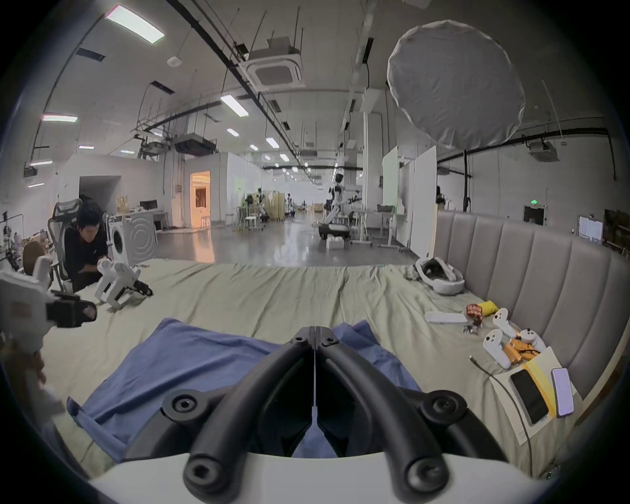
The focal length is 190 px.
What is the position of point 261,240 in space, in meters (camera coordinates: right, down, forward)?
(-1.246, -0.288, 4.244)

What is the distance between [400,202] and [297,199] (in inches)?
170.57

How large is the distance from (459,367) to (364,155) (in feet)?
20.803

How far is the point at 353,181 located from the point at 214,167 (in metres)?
5.385

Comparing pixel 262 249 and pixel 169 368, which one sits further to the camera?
pixel 262 249

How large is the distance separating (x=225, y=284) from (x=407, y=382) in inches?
28.83

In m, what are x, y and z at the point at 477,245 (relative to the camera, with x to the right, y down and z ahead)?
(0.691, -0.032, 0.600)

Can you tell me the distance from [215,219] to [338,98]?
6.228 metres

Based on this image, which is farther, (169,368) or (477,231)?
(477,231)

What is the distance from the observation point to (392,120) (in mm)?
4830

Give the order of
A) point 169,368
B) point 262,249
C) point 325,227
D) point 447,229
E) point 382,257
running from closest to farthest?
point 169,368, point 447,229, point 382,257, point 262,249, point 325,227

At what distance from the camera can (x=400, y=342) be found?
0.421 m

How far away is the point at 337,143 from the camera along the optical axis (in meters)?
6.789

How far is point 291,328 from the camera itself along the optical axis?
1.598ft

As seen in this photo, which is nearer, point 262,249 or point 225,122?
point 262,249

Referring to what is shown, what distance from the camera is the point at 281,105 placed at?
5.287m

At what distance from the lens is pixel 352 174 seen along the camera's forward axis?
6.622 m

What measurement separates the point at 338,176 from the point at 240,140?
5.051 metres

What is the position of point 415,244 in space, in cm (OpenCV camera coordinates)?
(173.7, -14.0, 293.4)

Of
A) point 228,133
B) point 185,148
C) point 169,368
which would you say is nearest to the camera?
point 169,368

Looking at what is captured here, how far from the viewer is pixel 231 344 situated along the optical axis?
15.71 inches

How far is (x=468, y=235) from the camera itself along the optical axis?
2.147 feet

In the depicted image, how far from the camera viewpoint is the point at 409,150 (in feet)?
17.218
